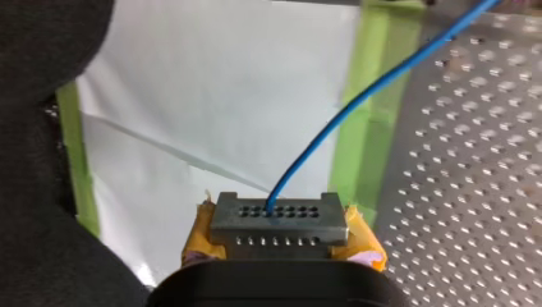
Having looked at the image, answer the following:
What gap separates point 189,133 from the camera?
0.465 meters

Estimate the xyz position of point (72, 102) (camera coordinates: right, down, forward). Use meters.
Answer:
(-0.284, -0.087, 0.548)

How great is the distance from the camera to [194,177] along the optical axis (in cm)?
48.5

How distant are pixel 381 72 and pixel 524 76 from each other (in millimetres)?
104

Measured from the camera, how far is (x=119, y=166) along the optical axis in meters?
0.552

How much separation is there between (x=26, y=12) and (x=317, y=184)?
346 millimetres

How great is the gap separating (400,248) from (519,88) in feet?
0.590

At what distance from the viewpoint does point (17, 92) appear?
451 mm

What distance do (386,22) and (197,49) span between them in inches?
7.86

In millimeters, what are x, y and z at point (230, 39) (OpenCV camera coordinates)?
(-42, -126, 389)

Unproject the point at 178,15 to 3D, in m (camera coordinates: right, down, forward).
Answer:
(-0.100, -0.157, 0.409)

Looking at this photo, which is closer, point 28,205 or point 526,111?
point 526,111

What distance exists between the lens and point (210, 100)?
1.414 feet

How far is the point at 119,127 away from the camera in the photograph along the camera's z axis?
522 millimetres

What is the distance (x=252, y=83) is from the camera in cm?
39.5

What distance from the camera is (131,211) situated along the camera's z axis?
0.585 metres

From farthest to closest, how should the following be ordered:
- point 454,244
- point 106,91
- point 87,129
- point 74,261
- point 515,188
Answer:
point 74,261
point 87,129
point 106,91
point 454,244
point 515,188

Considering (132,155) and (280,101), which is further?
(132,155)

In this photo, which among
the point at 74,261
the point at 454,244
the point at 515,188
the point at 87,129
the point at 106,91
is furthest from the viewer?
the point at 74,261

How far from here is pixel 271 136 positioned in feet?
1.338

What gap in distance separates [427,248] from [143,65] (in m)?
0.373

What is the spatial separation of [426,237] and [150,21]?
0.369m
